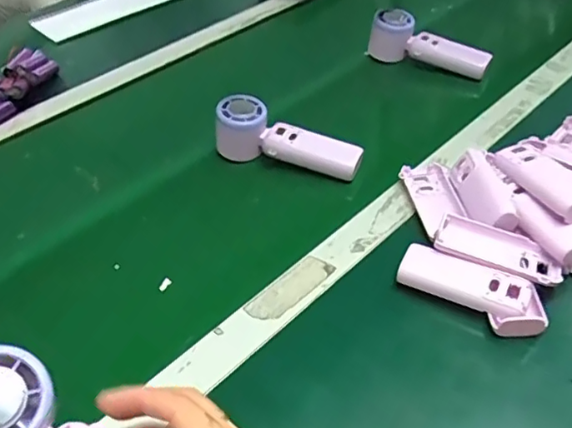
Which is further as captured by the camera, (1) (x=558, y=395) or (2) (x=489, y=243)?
(2) (x=489, y=243)

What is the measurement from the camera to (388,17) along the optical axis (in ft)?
2.534

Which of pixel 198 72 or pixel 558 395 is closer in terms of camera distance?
pixel 558 395

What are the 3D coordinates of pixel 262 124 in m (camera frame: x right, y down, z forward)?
(-0.026, -0.098, 0.627)

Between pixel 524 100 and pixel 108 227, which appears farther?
pixel 524 100

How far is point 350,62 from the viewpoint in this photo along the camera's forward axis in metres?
1.227

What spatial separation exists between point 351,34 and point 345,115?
0.210 m

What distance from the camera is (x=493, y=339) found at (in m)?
0.458

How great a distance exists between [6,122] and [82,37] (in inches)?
11.16

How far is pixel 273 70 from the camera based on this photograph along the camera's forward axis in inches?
49.60

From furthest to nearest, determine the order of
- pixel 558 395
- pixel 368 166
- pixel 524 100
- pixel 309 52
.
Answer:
pixel 368 166
pixel 309 52
pixel 524 100
pixel 558 395

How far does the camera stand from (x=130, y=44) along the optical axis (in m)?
0.987

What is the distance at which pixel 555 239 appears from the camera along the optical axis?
1.613 feet

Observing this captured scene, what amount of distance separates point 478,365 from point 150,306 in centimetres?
36.3

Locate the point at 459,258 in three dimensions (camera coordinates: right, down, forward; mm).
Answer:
(146, 38, 486)

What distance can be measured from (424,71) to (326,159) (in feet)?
0.895

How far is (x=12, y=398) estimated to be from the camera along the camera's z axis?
0.295 m

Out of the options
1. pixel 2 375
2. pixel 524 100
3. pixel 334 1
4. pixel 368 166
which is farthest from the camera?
pixel 368 166

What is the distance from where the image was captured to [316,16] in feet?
3.750

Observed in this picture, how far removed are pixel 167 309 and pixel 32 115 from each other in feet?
1.016

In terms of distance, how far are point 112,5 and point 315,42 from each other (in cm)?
42.7

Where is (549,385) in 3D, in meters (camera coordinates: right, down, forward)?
(0.200, 0.130, 0.437)

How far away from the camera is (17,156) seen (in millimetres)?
669
